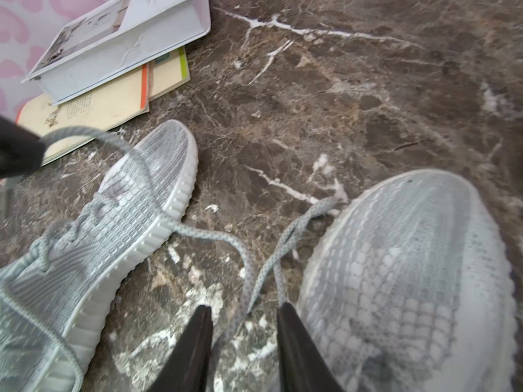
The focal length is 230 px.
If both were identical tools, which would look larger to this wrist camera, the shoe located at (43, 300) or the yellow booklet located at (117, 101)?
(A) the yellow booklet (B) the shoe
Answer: B
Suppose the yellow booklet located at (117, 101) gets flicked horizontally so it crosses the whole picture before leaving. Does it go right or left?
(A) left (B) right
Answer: B
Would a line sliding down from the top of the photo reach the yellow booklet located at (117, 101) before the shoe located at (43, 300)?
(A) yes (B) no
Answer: A
